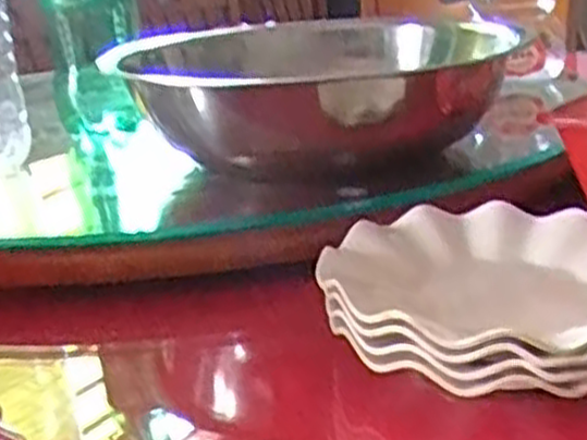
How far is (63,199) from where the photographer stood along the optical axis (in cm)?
81.7

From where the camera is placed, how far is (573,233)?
1.606 ft

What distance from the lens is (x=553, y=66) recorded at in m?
0.930

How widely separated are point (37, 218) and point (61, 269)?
24.6cm

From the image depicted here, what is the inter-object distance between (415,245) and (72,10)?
1.403ft

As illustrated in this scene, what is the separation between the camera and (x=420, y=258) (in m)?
0.522

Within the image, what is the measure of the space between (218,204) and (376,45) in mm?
204

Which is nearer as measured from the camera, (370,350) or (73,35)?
(370,350)

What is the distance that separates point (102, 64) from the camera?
0.741 metres

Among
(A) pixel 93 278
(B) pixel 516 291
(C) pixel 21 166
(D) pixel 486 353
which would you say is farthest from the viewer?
(C) pixel 21 166

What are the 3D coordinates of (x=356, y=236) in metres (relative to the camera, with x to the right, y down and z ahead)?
(0.038, 0.010, 0.519)

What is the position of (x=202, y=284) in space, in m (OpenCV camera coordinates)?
(-0.063, 0.045, 0.602)

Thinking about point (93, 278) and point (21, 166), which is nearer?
point (93, 278)

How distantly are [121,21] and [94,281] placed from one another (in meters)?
0.352

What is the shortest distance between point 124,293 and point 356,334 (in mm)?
234

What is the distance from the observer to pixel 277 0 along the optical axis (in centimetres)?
241.3

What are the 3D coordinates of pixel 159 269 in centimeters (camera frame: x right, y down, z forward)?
(-8.7, 3.2, 56.8)

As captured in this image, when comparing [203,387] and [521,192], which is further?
[203,387]

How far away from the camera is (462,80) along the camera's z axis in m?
0.606

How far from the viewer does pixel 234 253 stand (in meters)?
0.570

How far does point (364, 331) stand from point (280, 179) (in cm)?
26.1

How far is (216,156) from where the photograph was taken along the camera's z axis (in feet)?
2.205

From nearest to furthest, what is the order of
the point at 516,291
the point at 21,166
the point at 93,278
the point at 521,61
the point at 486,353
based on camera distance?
the point at 486,353 < the point at 516,291 < the point at 93,278 < the point at 21,166 < the point at 521,61
